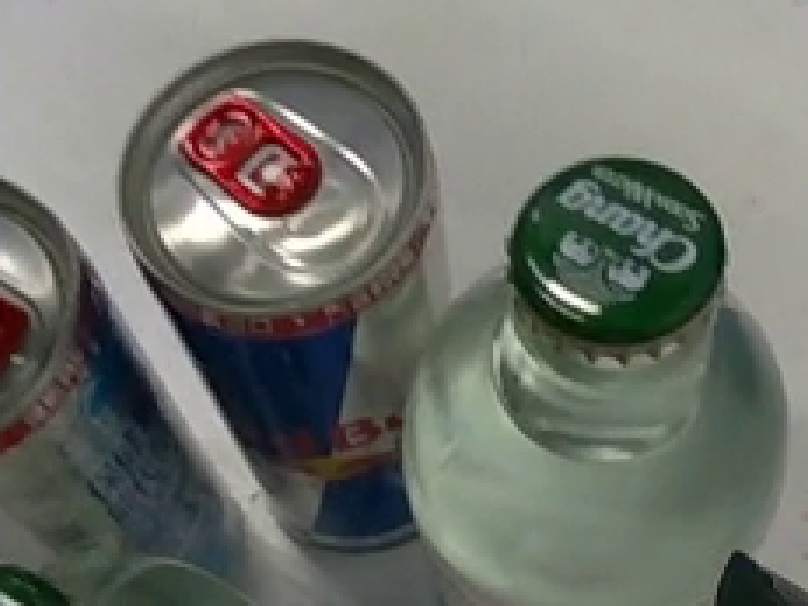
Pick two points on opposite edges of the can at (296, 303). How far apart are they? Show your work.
Physical size ≈ 4.6 cm
Edge pixels: (194, 355), (438, 233)
Size in the image = √((438 - 194)² + (355 - 233)²) = 273 px
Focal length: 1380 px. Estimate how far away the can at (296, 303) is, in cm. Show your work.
Distance = focal length · physical size / size in the image = 1380 · 4.6 / 273 = 23.3 cm
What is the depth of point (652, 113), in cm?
37.2
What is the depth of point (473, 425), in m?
0.214
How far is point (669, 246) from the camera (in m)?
0.171
